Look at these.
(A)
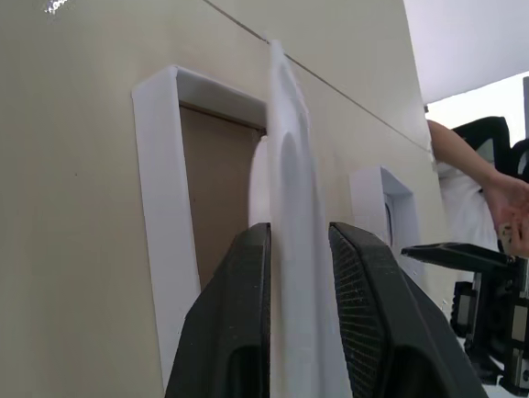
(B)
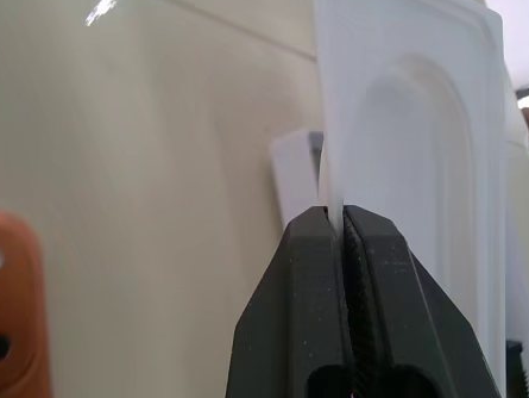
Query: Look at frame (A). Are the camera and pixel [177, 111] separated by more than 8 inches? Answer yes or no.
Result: no
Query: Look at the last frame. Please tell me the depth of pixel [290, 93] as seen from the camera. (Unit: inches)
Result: 10.0 inches
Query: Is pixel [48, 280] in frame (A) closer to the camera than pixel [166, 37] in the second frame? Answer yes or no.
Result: yes
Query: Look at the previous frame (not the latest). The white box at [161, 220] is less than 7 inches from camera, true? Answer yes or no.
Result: yes
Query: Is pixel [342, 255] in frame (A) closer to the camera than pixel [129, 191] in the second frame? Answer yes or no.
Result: yes
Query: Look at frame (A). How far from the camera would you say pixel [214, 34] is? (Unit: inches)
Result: 7.1 inches
